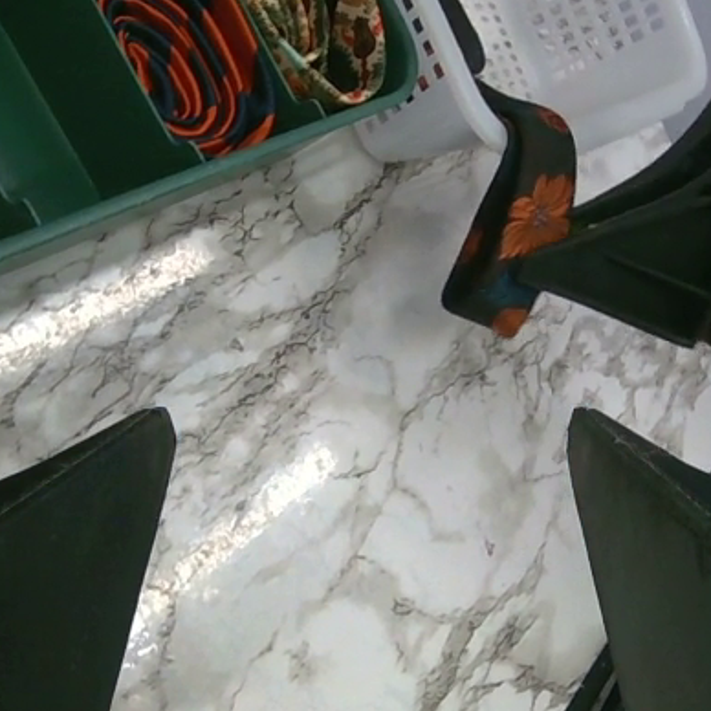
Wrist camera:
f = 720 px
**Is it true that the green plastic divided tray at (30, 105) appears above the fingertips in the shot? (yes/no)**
Yes.

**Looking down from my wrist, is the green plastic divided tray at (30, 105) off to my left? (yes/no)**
yes

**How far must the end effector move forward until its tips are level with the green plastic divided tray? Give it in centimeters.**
Roughly 16.5 cm.

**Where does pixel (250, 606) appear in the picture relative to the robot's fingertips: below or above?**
Below.

